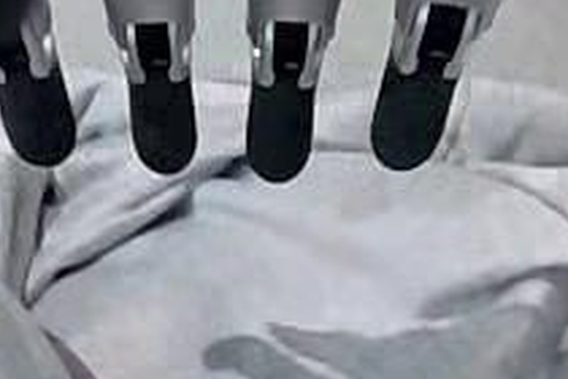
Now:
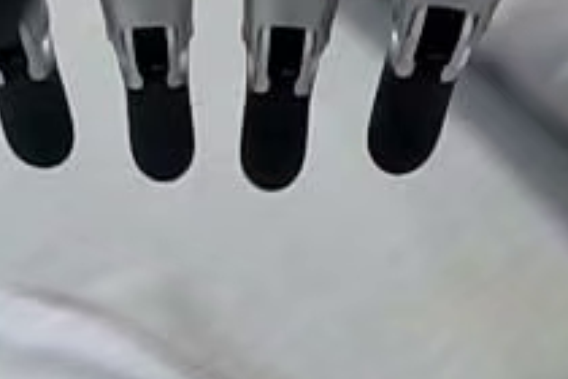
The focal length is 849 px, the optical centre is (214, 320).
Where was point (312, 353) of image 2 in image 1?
hidden
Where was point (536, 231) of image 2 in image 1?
out of view
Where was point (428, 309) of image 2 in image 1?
[498, 16]
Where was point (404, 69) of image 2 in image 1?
on the gripper
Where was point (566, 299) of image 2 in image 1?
out of view
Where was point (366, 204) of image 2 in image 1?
out of view
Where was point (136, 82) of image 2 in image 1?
on the gripper
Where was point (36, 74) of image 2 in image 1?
on the gripper
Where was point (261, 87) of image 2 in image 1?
on the gripper
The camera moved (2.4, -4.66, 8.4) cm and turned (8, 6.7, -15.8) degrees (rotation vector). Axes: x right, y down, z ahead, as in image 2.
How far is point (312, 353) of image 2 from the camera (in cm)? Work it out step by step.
Same point in image 1: hidden, so can't triangulate
Depth ≈ 33.7 cm
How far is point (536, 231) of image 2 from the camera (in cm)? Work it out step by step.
Same point in image 1: out of view, so can't triangulate
Depth ≈ 36.3 cm
